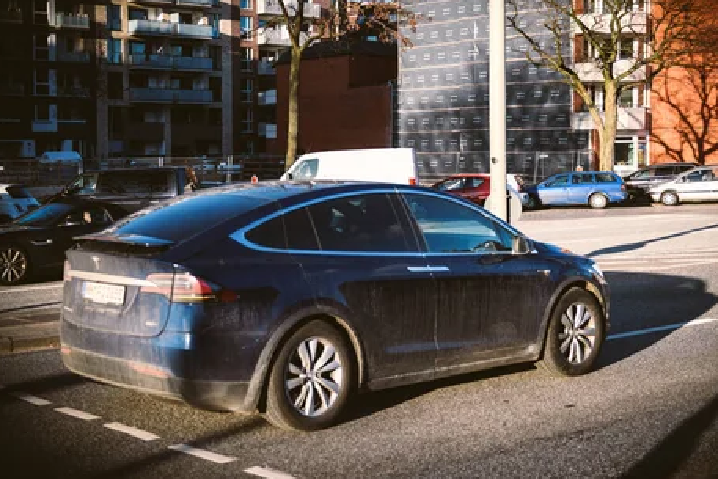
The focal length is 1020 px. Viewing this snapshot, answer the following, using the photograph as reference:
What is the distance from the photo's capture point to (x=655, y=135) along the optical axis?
59.8m

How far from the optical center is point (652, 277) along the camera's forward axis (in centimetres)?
1503

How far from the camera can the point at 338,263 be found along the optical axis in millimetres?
6603

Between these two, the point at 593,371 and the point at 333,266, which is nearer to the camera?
the point at 333,266

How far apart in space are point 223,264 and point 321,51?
7020 centimetres

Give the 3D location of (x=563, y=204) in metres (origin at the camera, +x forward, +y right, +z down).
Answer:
(41.34, 8.32, -1.41)

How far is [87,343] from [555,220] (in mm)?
26627

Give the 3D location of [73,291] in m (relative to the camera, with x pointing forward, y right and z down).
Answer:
(6.86, -1.90, 0.34)

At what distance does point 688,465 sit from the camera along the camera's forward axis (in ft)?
18.6

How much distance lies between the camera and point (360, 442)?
629cm

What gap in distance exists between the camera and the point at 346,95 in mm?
75167

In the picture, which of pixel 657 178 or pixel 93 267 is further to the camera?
pixel 657 178

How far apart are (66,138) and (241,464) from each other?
250 feet

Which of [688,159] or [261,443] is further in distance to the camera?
[688,159]

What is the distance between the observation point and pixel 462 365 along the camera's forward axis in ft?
24.1

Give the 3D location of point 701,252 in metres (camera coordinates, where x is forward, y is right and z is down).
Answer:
(19.10, 6.47, 0.24)

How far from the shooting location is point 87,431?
661 centimetres

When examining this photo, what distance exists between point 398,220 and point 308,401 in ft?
4.80

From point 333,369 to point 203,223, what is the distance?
1.25 meters

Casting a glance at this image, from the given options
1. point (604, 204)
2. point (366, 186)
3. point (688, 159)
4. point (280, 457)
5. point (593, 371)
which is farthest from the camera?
point (688, 159)

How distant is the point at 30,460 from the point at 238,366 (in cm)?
128

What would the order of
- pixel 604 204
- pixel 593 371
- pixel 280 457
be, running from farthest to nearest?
pixel 604 204 → pixel 593 371 → pixel 280 457

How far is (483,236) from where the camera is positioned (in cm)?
768
